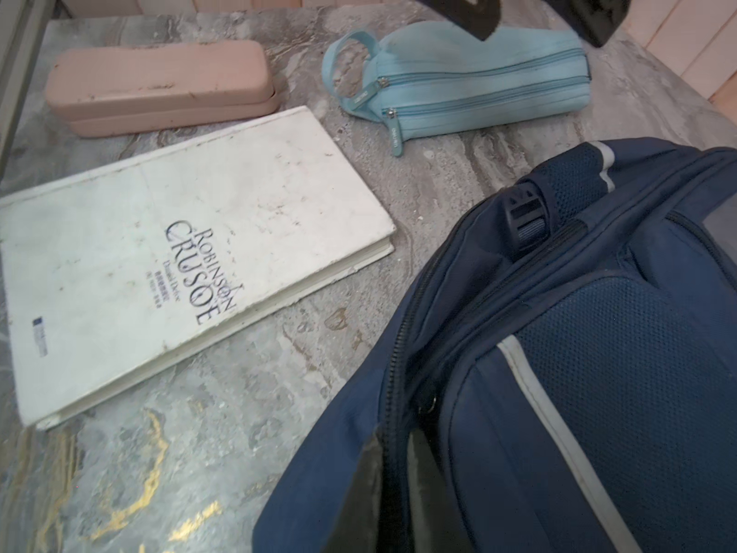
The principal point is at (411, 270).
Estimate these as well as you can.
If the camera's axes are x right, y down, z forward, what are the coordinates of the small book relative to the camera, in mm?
-148, -11, 193

